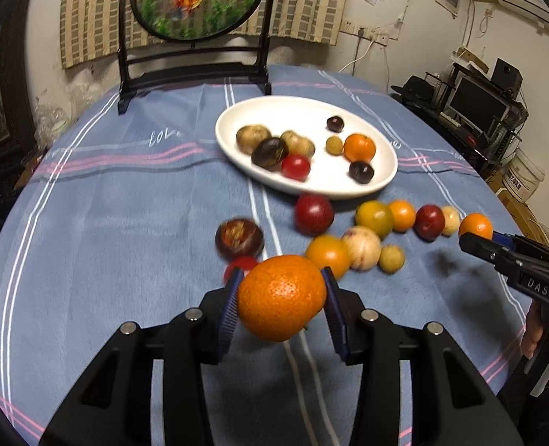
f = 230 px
Q1. Who is nearer to the camera, point (257,83) or point (330,166)?
A1. Point (330,166) is nearer.

Q2. I need to know which is nearer the camera, point (148,305) or point (302,198).
A2. Point (148,305) is in front.

Q3. how far is it point (302,198) to point (330,166)
No need to be exact.
A3. Around 11 cm, point to point.

Q4. Estimate the real-world distance between point (386,224) and point (224,160). No need to be exact.
A4. 19 cm or so.

Q5. What's the 3D distance point (388,47) to point (257,83)? No need to be exact.
A5. Approximately 113 cm.

Q6. Can you tell me whether point (386,224) or point (224,160) is closer to the camera?
A6. Point (386,224) is closest.

Q7. So how far away from us is point (388,47) in this picture? No need to be exact.
A7. Roughly 94 cm.

